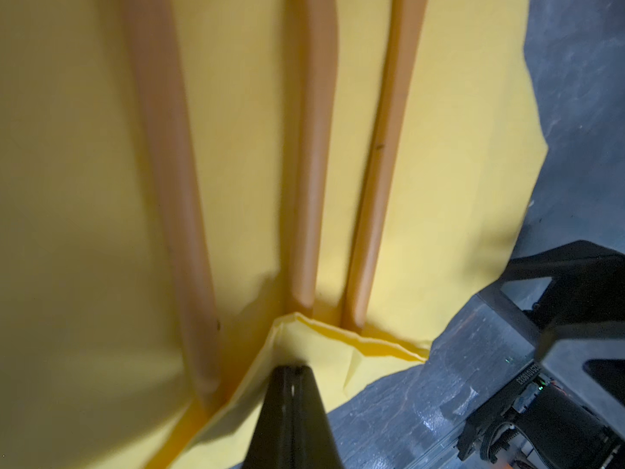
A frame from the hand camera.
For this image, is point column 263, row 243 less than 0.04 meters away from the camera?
No

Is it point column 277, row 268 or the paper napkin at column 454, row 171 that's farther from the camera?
The paper napkin at column 454, row 171

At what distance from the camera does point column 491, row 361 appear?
25.6 centimeters

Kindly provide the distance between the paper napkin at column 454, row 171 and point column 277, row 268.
7.0 centimeters

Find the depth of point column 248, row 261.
7.3 centimeters

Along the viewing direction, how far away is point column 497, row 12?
8.4 centimeters

